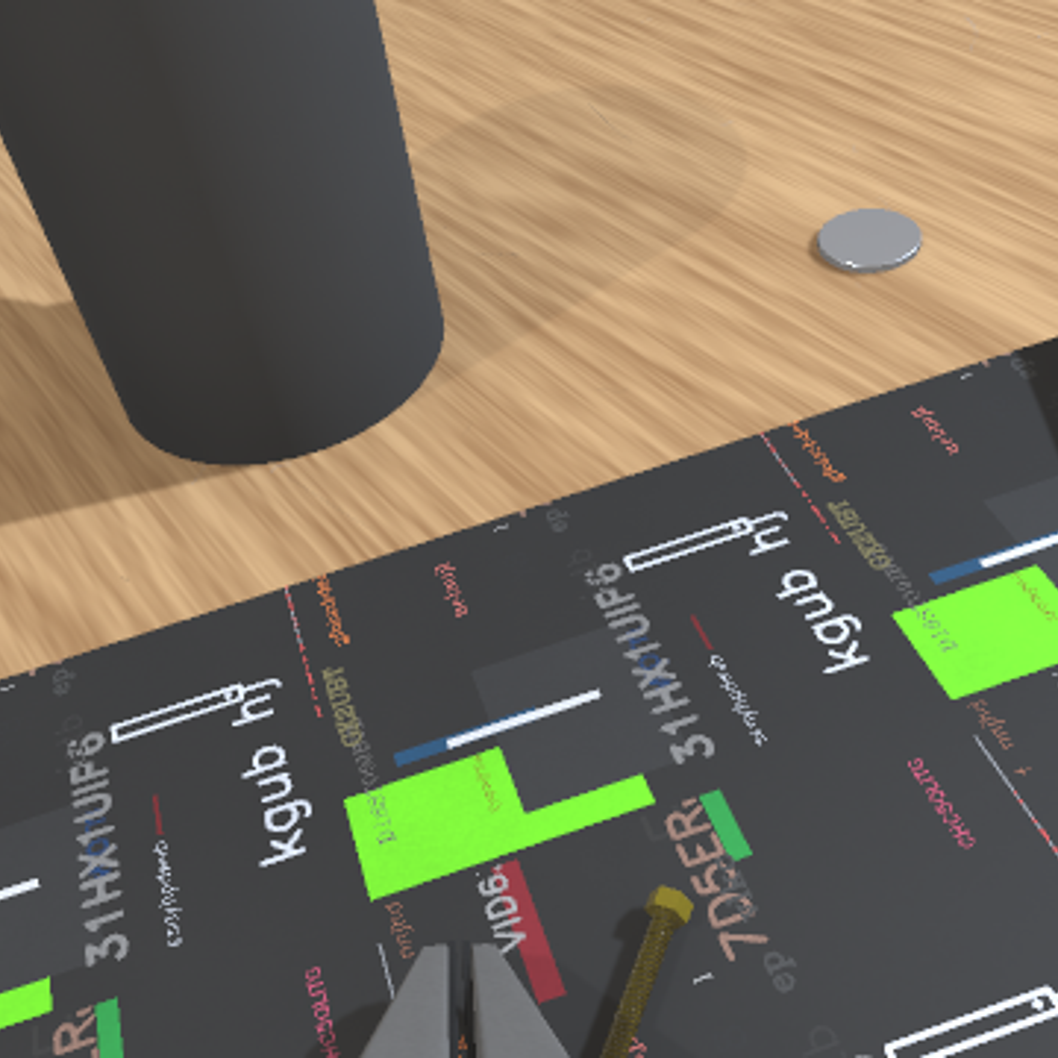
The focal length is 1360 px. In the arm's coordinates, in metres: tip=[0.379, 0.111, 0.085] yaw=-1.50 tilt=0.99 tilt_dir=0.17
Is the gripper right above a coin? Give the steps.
Coin: pixel (868, 239)
Going straight down, the gripper lands at: (467, 987)
Error right in the image ≈ 0.087 m
Error up in the image ≈ 0.164 m
Image right, in the arm's axes = (cos(yaw), sin(yaw)) = (cos(-1.50), sin(-1.50)) = (0.071, -0.997)
Image up, in the arm's axes = (-sin(yaw), cos(yaw)) = (0.997, 0.071)
Move = error right × image right + error up × image up = 0.087 × (0.071, -0.997) + 0.164 × (0.997, 0.071) = (0.170, -0.075) m
Goal = tip + move = (0.379, 0.111) + (0.170, -0.075) = (0.549, 0.036) m
Length of the move = √(0.170² + (-0.075)²) = 0.186 m
Lined up (within 0.02 m)? 0.186 ≥ 0.02, so no
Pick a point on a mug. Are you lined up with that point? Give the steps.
Mug: pixel (221, 210)
Going straight down, the gripper lands at: (467, 987)
Error right in the image ≈ -0.032 m
Error up in the image ≈ 0.125 m
Image right, in the arm's axes = (cos(yaw), sin(yaw)) = (cos(-1.50), sin(-1.50)) = (0.071, -0.997)
Image up, in the arm's axes = (-sin(yaw), cos(yaw)) = (0.997, 0.071)
Move = error right × image right + error up × image up = -0.032 × (0.071, -0.997) + 0.125 × (0.997, 0.071) = (0.122, 0.041) m
Goal = tip + move = (0.379, 0.111) + (0.122, 0.041) = (0.501, 0.152) m
Length of the move = √(0.122² + 0.041²) = 0.129 m
Lined up (within 0.02 m)? 0.129 ≥ 0.02, so no
